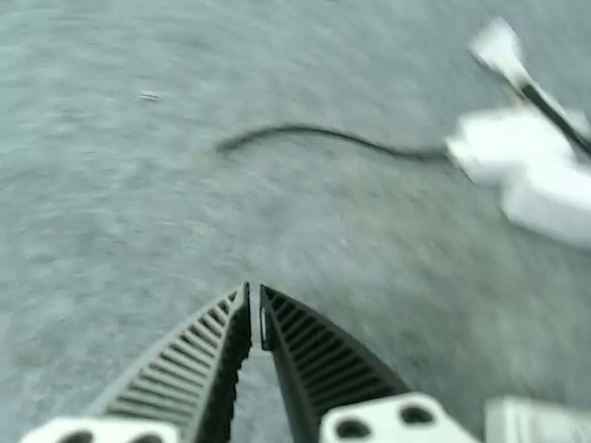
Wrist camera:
Check whether the distance from the camera to pixel [522, 303] is below 98 millimetres. No
How much distance separates the camera from the grey carpet near [139, 185]? 220 millimetres.
Camera distance of pixel [214, 413]? I'd estimate 84 millimetres.
How far back from the lens is pixel [401, 227]? That's 214 millimetres.
Work out how far pixel [202, 336] is from the camera's viewpoint. I'd say 101 millimetres.
Work out how far pixel [137, 252] is from the camera's viewpoint. About 204 millimetres.
Report the depth value at pixel [407, 297]. Approximately 198 millimetres.
